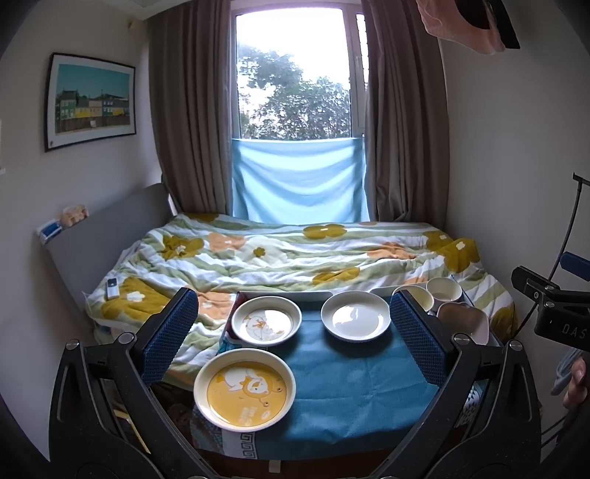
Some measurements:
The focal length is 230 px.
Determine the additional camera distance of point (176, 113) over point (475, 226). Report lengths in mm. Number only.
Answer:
225
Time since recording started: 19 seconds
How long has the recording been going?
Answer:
The recording has been going for 19 seconds.
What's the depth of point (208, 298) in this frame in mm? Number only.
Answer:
929
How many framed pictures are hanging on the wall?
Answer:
One
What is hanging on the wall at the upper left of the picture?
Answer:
A framed picture of buildings
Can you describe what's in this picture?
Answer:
A gripper reaches toward a table with a blue cloth, plates and bowls, in front of a bed with floral bedding beneath a curtained window.
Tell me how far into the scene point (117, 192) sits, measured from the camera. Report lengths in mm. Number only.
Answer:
1069
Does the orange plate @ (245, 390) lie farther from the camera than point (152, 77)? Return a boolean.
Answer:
False
